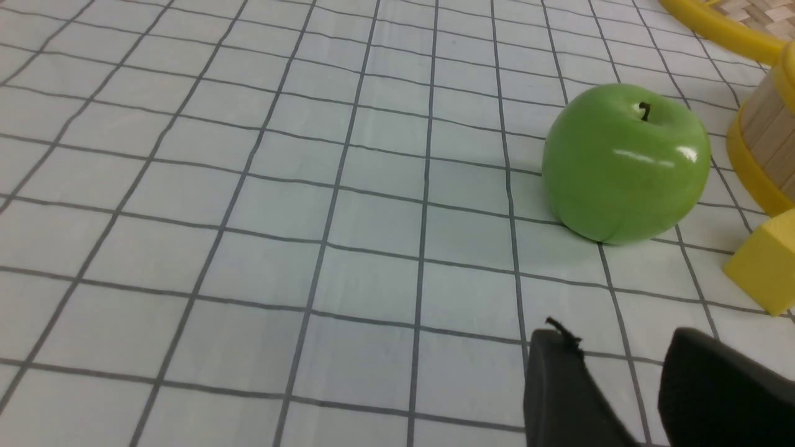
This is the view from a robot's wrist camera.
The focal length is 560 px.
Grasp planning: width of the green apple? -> About 77 mm
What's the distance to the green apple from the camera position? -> About 261 mm
